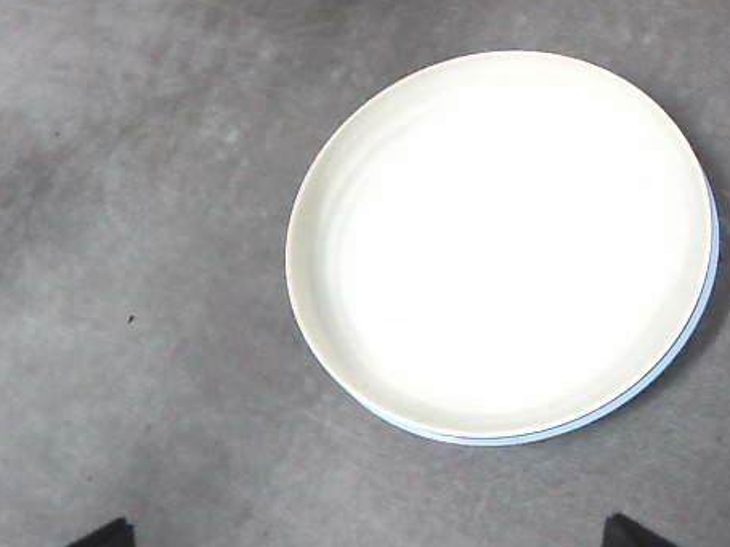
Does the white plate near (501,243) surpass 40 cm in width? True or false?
false
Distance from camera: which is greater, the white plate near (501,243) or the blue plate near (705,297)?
the white plate
